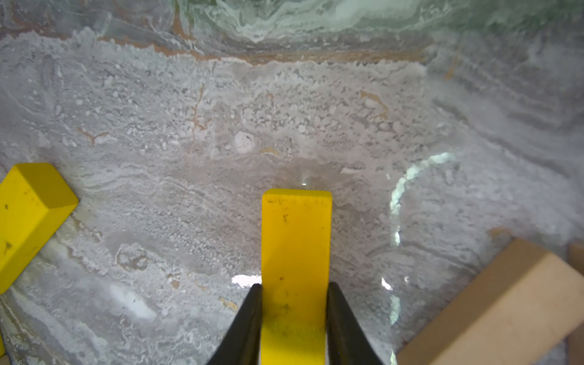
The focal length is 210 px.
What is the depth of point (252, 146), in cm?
10.1
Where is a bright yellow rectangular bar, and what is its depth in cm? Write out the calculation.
Pixel: (297, 212)
Opposite edges: (262, 276), (328, 278)
Size in the image = sqrt((328 - 262)**2 + (278 - 276)**2) = 66 px
Real size ~ 2.9 cm
Distance from the camera = focal length * real size / size in the image = 210 * 2.9 / 66 = 9.2 cm
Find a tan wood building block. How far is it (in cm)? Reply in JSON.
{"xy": [518, 309], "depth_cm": 7.6}
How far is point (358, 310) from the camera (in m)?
0.101
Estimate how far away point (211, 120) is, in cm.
10.3
